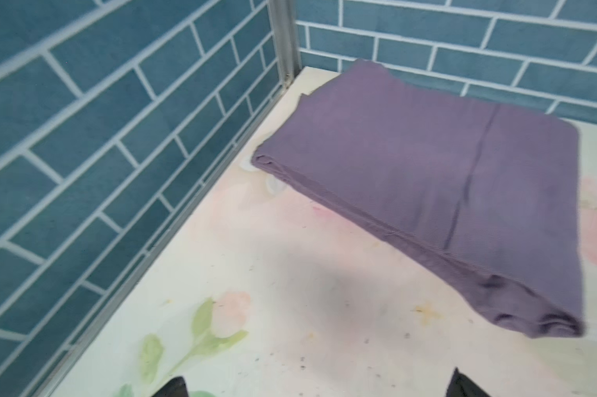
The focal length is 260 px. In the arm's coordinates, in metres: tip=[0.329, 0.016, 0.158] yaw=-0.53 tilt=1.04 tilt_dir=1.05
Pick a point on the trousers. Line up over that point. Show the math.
Trousers: pixel (437, 181)
Where the gripper would land: (322, 387)
Offset right in the image ≈ 0.142 m
Offset up in the image ≈ 0.204 m
Image right, in the arm's axes = (cos(yaw), sin(yaw)) = (cos(-0.53), sin(-0.53)) = (0.863, -0.506)
Image up, in the arm's axes = (-sin(yaw), cos(yaw)) = (0.506, 0.863)
Move = offset right × image right + offset up × image up = 0.142 × (0.863, -0.506) + 0.204 × (0.506, 0.863) = (0.226, 0.104) m
New position = tip + move = (0.329, 0.016) + (0.226, 0.104) = (0.555, 0.120) m
Distance to move = √(0.226² + 0.104²) = 0.249 m
Lined up before moving (within 0.02 m)? 0.249 ≥ 0.02, so no
